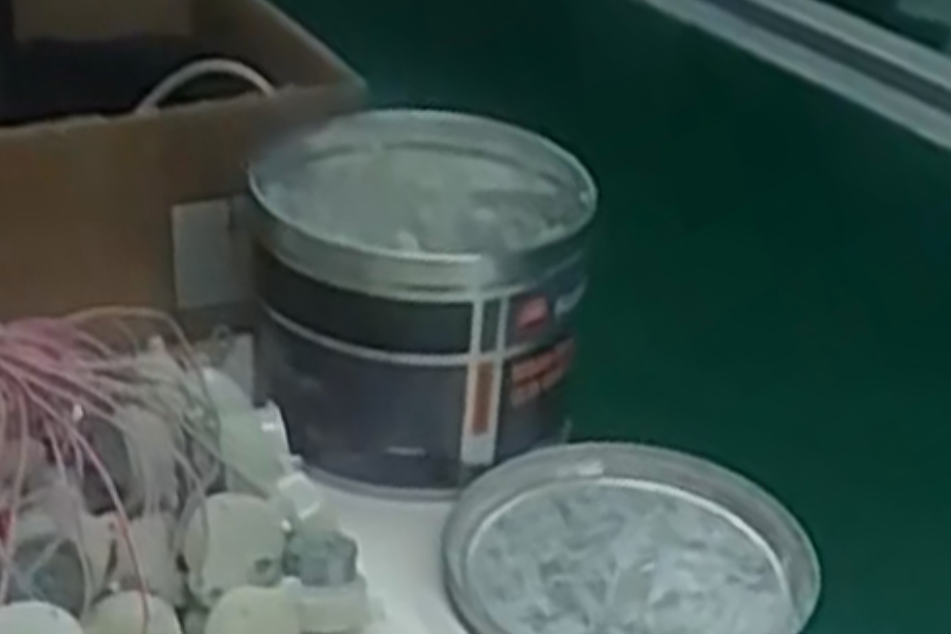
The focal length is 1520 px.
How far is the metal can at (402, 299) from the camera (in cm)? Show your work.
Edges: (422, 107), (422, 493)
Real size ≈ 15.7 cm
Size in pixels = 493 - 107 = 386 px
Depth = focal length · real size / size in pixels = 1520 · 15.7 / 386 = 61.8 cm
